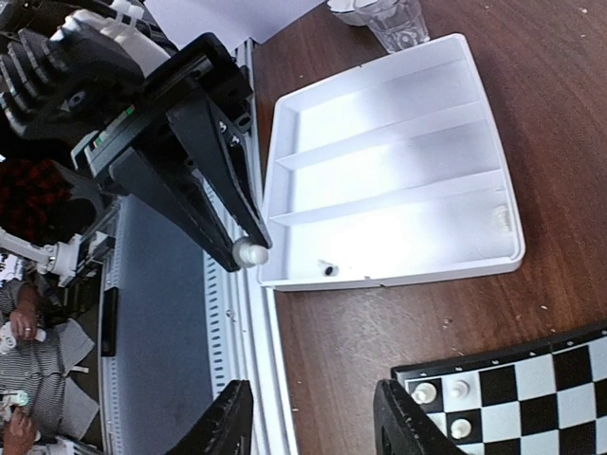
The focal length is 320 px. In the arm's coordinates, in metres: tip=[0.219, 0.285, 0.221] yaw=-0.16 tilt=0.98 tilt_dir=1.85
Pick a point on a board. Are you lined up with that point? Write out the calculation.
Board: at (536, 400)
Going straight down, the gripper lands at: (436, 369)
Offset right in the image ≈ 0.083 m
Offset up in the image ≈ -0.038 m
Image right, in the arm's axes = (cos(yaw), sin(yaw)) = (cos(-0.16), sin(-0.16)) = (0.987, -0.159)
Image up, in the arm's axes = (-sin(yaw), cos(yaw)) = (0.159, 0.987)
Move = offset right · image right + offset up · image up = 0.083 · (0.987, -0.159) + (-0.038) · (0.159, 0.987) = (0.076, -0.051) m
Target = tip + move = (0.219, 0.285) + (0.076, -0.051) = (0.295, 0.234) m
Distance to move = √(0.076² + (-0.051)²) = 0.092 m
Lined up (within 0.02 m)? 0.092 ≥ 0.02, so no
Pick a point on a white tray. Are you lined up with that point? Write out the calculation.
White tray: at (396, 201)
Going straight down, the gripper lands at: (436, 369)
Offset right in the image ≈ -0.020 m
Offset up in the image ≈ 0.166 m
Image right, in the arm's axes = (cos(yaw), sin(yaw)) = (cos(-0.16), sin(-0.16)) = (0.987, -0.159)
Image up, in the arm's axes = (-sin(yaw), cos(yaw)) = (0.159, 0.987)
Move = offset right · image right + offset up · image up = -0.020 · (0.987, -0.159) + 0.166 · (0.159, 0.987) = (0.007, 0.167) m
Target = tip + move = (0.219, 0.285) + (0.007, 0.167) = (0.226, 0.452) m
Distance to move = √(0.007² + 0.167²) = 0.167 m
Lined up (within 0.02 m)? 0.167 ≥ 0.02, so no
